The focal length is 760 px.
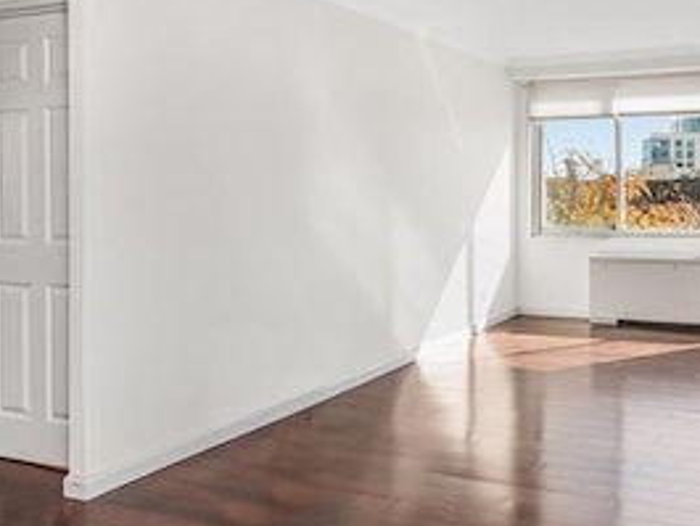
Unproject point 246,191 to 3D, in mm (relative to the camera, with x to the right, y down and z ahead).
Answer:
(-501, -388, 4155)

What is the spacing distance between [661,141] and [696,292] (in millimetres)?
1479

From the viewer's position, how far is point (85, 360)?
348 cm

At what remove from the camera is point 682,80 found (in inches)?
254

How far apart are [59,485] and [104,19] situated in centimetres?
202

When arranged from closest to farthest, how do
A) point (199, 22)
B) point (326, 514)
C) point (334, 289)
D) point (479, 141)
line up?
point (326, 514) → point (199, 22) → point (334, 289) → point (479, 141)

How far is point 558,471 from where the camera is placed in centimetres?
339

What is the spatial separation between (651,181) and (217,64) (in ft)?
15.0

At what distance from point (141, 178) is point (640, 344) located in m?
4.13

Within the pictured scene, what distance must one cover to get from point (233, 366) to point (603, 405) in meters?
2.06

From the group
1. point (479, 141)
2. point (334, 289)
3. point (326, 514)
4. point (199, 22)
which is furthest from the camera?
point (479, 141)

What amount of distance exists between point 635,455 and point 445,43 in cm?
373

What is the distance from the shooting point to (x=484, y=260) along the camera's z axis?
6.82 meters

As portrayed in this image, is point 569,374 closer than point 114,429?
No

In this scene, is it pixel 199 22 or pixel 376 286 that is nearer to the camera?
pixel 199 22

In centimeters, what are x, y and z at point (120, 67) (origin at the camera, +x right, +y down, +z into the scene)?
(-96, -86, 349)

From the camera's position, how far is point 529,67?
7058 millimetres

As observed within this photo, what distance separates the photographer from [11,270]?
399 centimetres

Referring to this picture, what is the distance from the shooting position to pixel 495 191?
23.0 feet

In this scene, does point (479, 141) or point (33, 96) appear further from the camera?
point (479, 141)

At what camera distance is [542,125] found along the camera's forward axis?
7340 millimetres

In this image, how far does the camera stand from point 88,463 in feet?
11.6

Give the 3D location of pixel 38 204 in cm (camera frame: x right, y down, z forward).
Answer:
(-139, -29, 388)
